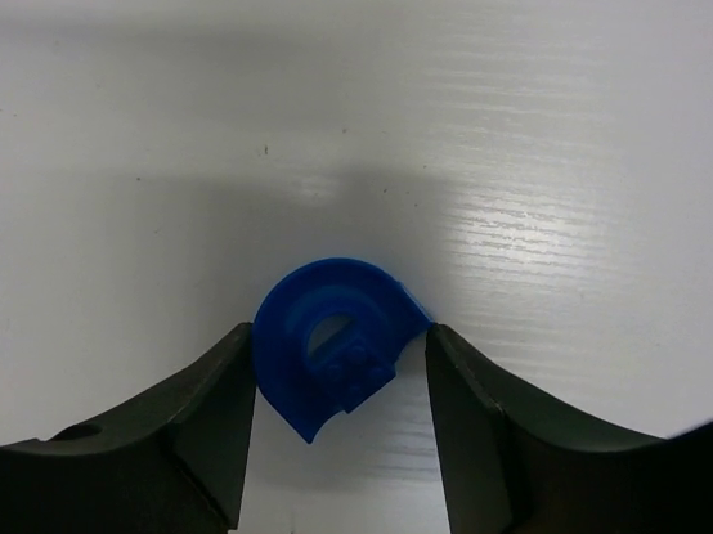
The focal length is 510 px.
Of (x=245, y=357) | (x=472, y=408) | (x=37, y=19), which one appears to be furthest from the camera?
(x=37, y=19)

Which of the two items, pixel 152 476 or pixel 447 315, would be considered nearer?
pixel 152 476

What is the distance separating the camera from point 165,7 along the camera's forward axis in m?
0.14

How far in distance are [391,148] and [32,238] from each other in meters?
0.11

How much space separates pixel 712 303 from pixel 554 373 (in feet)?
0.17

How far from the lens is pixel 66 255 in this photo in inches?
5.98

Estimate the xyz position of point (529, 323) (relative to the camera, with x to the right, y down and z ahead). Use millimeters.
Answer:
(52, 17, 153)

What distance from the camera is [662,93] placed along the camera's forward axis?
0.461ft

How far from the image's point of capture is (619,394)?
0.16 meters

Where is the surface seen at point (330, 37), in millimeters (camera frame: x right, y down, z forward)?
(-7, -64, 139)

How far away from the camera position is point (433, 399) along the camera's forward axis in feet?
0.41

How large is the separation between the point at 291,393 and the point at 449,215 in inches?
2.70

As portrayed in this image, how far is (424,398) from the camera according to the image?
0.518 feet

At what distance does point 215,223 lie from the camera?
0.15m

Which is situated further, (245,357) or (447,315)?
(447,315)

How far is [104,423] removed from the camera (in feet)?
0.25

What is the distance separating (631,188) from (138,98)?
144 millimetres

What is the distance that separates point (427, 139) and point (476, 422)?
3.40 inches

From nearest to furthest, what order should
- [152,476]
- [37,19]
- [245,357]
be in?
[152,476] < [245,357] < [37,19]

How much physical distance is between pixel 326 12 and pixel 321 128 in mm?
31

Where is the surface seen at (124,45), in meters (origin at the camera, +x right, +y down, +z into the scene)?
(-0.066, -0.063, 0.140)

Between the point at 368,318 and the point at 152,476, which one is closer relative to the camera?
the point at 152,476

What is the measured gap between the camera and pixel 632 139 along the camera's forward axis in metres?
0.14
